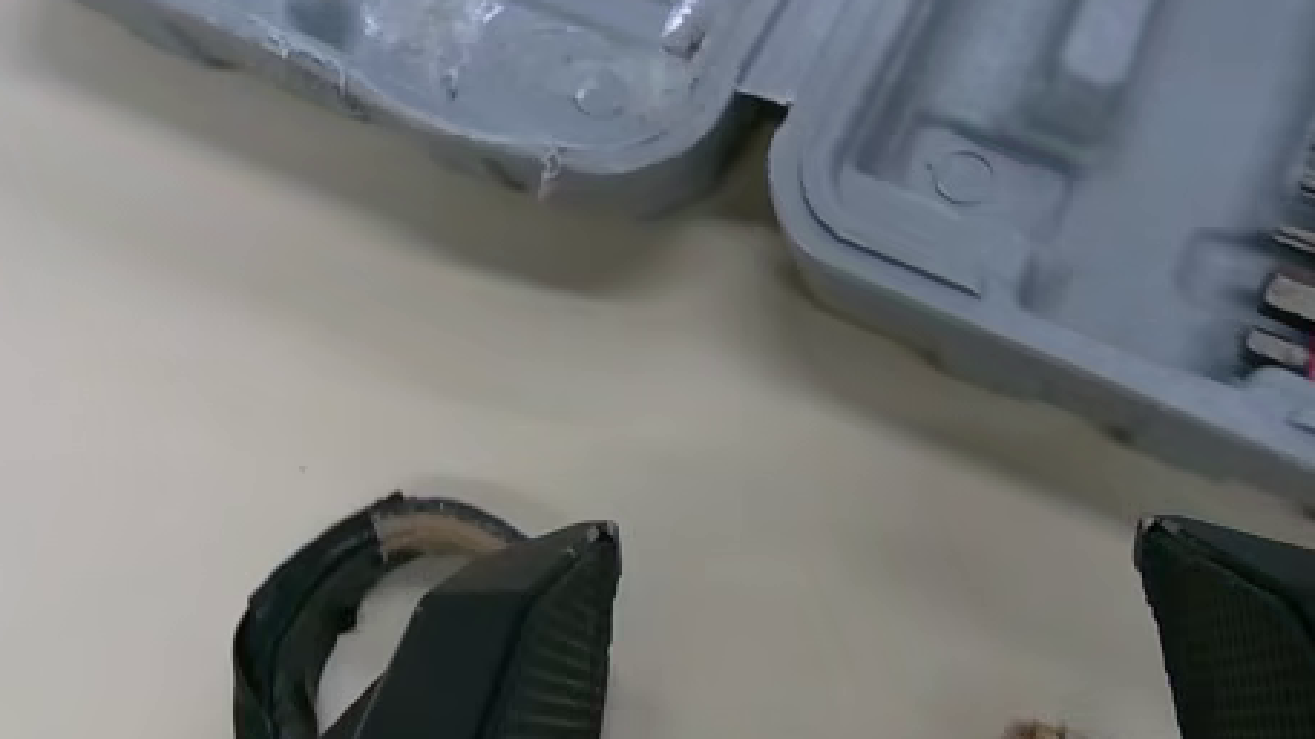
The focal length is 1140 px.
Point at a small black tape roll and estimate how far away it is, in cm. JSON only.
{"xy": [309, 616], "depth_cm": 13.6}
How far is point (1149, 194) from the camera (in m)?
0.145
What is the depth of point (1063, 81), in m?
0.148
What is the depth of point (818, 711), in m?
0.138
